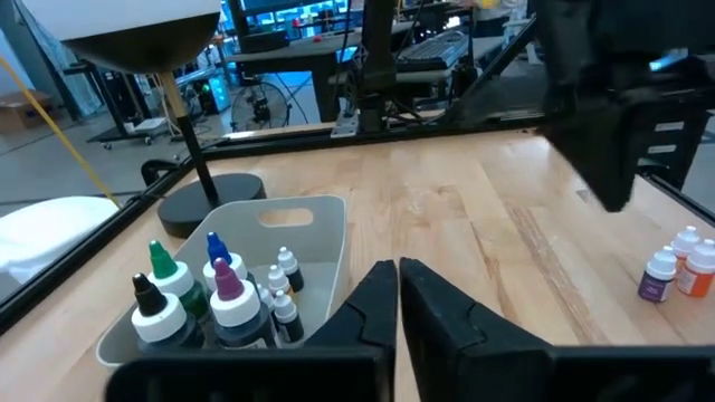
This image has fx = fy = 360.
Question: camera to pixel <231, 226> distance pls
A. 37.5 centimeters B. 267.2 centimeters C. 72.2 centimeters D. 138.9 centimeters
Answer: A

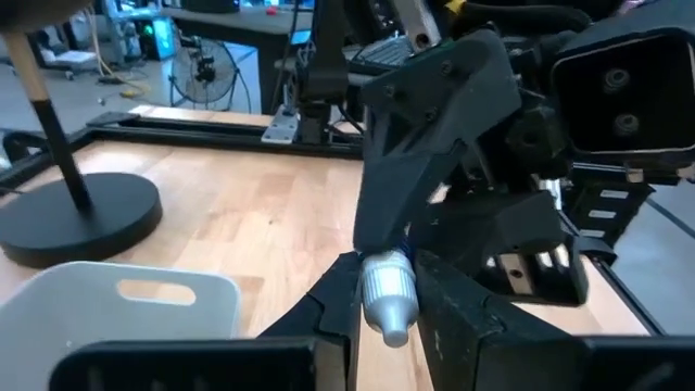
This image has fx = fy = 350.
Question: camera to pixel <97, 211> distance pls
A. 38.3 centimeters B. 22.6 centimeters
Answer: A

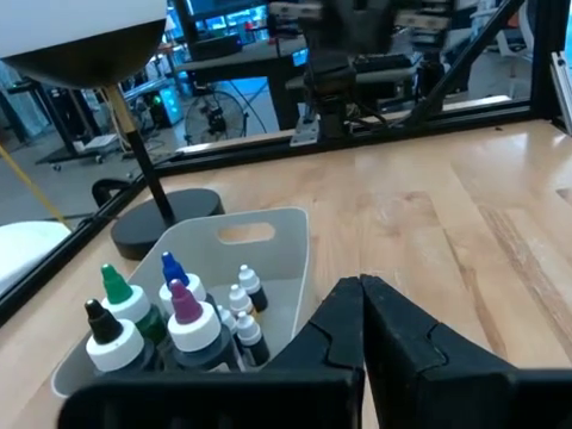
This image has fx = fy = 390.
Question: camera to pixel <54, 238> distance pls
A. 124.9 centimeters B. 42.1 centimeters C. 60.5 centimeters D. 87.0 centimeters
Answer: A

